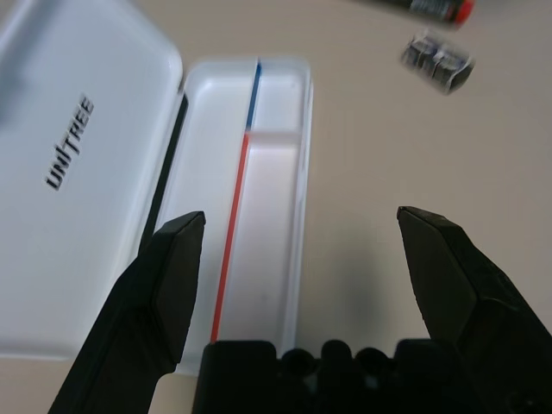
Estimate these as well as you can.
is the tray at (267, 216) further away than 4 in from cam
Return JSON.
=> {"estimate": true}
Along the viewing direction, how far away is the surface at (278, 51)? Give it in inches. Return JSON.
=> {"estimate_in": 10.1}
Along the viewing direction, how far away is the surface at (429, 247)? Give it in inches. Return JSON.
=> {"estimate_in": 3.9}
